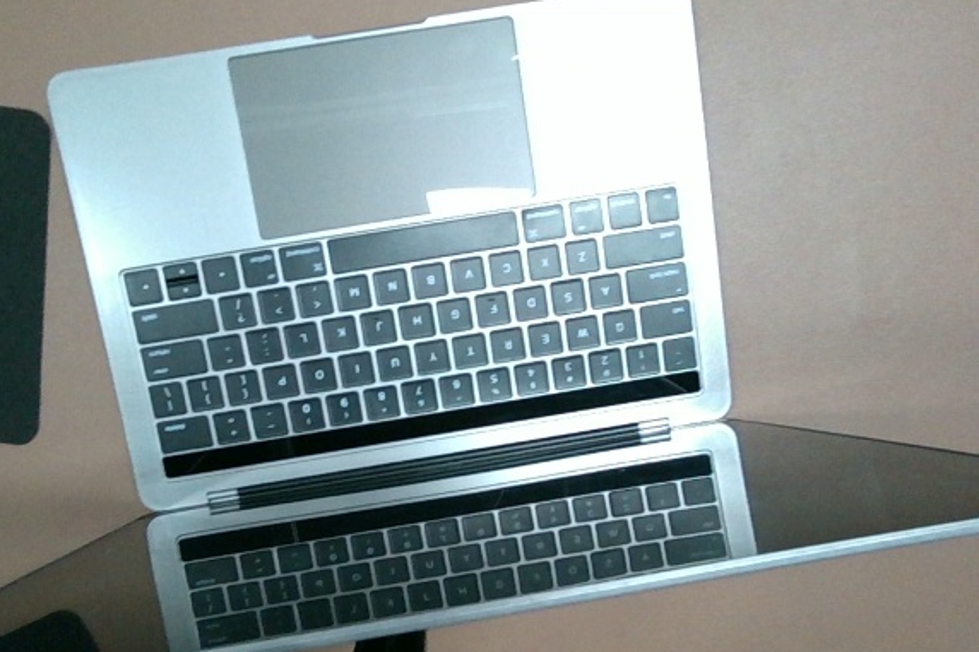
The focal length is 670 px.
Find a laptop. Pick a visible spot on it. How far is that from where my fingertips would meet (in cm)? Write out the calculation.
Where the fingertips would meet: pixel (395, 651), depth ≈ 16.4 cm
Laptop: pixel (403, 260), depth ≈ 32.1 cm
Forward = object depth − fingertip depth = 32.1 − 16.4 = 15.7 cm
Right of the fingertips ≈ -0.6 cm
Down from the fingertips ≈ -13.0 cm
Distance = √(forward² + right² + down²) = √(15.7² + (-0.6)² + (-13.0)²) = 20.4 cm
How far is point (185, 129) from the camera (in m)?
0.309
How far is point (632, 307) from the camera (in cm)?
33.0
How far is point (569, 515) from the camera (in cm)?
24.8
